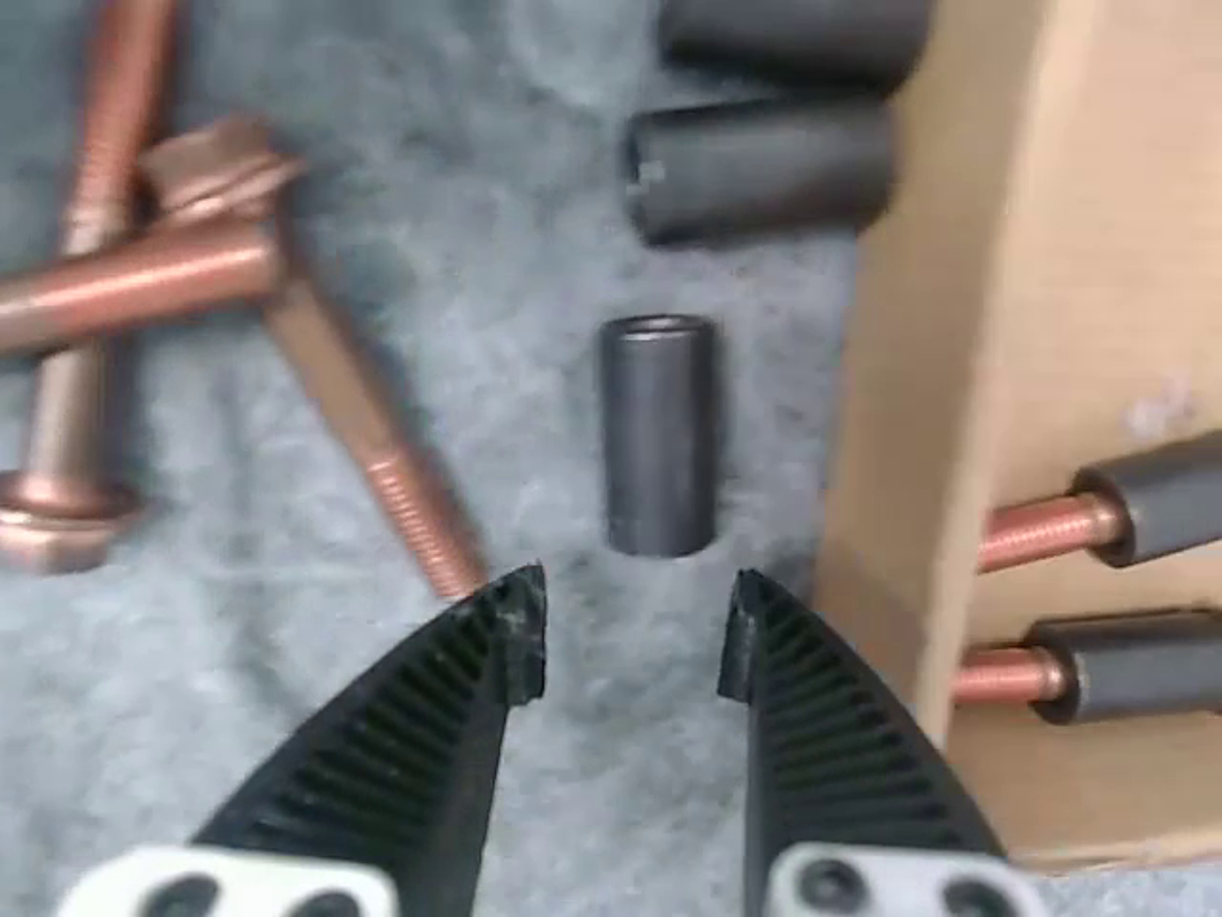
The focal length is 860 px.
**Question:** How wide is the single sleeve from the gripper's point of view?
**Answer:** 0.019 meters

**Question:** What's the range from the camera to the single sleeve?
**Answer:** 0.134 meters

**Question:** What's the end-to-end length of the single sleeve?
**Answer:** 0.038 meters

